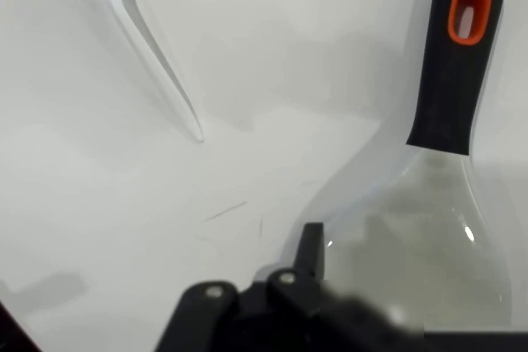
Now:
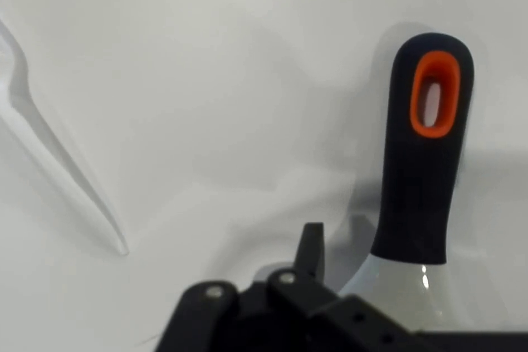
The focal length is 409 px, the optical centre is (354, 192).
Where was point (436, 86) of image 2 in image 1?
[470, 8]
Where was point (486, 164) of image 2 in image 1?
[508, 80]
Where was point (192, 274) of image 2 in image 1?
[254, 161]
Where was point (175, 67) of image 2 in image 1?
out of view
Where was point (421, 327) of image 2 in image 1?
[442, 218]
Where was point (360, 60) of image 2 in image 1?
out of view
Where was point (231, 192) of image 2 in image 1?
[291, 92]
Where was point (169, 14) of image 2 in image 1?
out of view
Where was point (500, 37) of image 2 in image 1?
out of view
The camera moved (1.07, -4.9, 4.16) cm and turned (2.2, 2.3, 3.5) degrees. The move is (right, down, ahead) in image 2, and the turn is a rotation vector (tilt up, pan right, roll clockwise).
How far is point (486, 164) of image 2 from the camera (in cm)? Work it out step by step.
Same point in image 1: (508, 80)
Lens distortion: small
Corrected for the turn = (508, 80) rotated by (-2.2, -2.3, -3.5) degrees = (482, 90)
Parallax in y = 90 - 164 = -74 px
Pixels from centre = 90 - 192 = -102 px
Depth = (focal length * move down - pixels from centre * move ahead) / parallax = (409 * (-4.9) - (-102) * 4.16) / (-74) = (-2004.1 - (-424.32)) / (-74) = -1579.78 / (-74) = 21.3 cm
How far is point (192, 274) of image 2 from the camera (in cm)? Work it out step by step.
Same point in image 1: (254, 161)
Lens distortion: small
Corrected for the turn = (254, 161) rotated by (-2.2, -2.3, -3.5) degrees = (235, 183)
Parallax in y = 183 - 274 = -91 px
Pixels from centre = 183 - 192 = -9 px
Depth = (focal length * move down - pixels from centre * move ahead) / parallax = (409 * (-4.9) - (-9) * 4.16) / (-91) = (-2004.1 - (-37.44)) / (-91) = -1966.66 / (-91) = 21.6 cm
